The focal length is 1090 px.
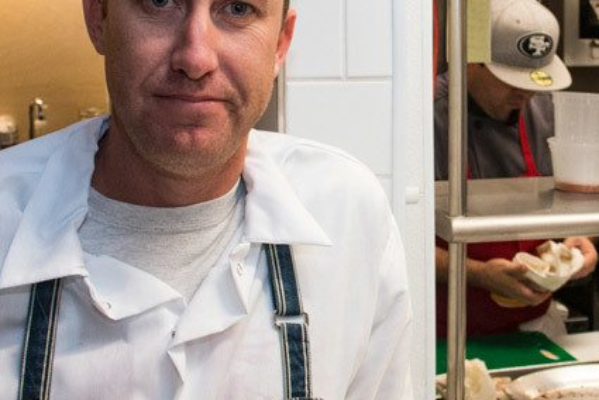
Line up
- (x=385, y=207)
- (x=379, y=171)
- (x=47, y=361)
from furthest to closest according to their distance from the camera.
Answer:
(x=379, y=171)
(x=385, y=207)
(x=47, y=361)

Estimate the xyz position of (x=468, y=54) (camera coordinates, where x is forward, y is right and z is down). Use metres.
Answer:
(1.86, 0.29, -0.25)

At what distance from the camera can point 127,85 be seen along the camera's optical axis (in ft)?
4.23

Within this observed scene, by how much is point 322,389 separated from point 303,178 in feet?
0.93

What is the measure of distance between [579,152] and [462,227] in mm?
397

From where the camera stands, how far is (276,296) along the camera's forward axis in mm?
1378

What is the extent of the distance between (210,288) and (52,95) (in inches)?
133

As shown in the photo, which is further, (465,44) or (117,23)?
(465,44)

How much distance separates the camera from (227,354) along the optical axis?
52.2 inches

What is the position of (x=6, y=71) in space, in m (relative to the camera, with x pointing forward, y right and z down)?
(4.52, -1.17, -0.52)

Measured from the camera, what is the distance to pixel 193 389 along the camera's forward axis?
4.28ft

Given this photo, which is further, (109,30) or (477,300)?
(477,300)

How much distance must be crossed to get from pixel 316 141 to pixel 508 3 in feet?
4.12

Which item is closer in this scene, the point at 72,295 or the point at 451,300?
the point at 72,295

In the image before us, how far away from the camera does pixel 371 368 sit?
58.9 inches

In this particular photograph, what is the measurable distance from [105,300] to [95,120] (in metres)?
0.30

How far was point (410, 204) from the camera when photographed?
1805 millimetres

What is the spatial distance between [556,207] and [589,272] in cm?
180

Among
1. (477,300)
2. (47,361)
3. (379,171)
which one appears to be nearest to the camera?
(47,361)

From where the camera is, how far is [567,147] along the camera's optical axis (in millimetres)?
2111

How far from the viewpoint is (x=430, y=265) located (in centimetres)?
184

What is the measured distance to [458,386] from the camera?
1.91 m

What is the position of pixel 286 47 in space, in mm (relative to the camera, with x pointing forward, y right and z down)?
(1429, -16, -200)
